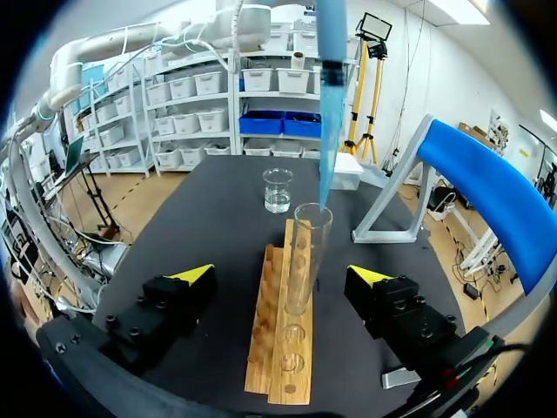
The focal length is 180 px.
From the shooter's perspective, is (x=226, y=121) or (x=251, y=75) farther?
(x=226, y=121)

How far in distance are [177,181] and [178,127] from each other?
25.68 inches

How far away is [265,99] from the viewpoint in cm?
198.7

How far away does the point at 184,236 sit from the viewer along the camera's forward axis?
341mm

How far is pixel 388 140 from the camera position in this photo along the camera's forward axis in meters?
2.096

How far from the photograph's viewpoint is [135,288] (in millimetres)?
224

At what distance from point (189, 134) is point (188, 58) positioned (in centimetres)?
87.8

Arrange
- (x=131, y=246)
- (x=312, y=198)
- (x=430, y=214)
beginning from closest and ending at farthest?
(x=131, y=246), (x=312, y=198), (x=430, y=214)

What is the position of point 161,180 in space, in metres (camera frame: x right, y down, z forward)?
(-1.553, -0.289, 1.985)

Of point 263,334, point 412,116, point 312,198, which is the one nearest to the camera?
point 263,334

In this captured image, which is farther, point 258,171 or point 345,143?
point 345,143

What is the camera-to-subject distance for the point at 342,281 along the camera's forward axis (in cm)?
27.6

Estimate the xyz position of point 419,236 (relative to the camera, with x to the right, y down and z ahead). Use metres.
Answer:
(0.338, 0.081, 0.352)

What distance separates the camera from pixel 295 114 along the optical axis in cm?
202.1

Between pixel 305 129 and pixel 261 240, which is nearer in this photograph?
pixel 261 240

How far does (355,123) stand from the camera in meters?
1.482

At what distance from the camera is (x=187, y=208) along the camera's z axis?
0.413 m

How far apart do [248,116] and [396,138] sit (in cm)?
195.7

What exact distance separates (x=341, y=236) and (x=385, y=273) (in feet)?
0.397

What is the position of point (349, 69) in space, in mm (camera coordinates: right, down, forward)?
(724, -1441, 1494)

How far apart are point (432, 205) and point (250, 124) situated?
1.812 meters

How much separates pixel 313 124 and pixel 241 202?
1401mm

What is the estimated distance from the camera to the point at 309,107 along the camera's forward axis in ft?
6.618
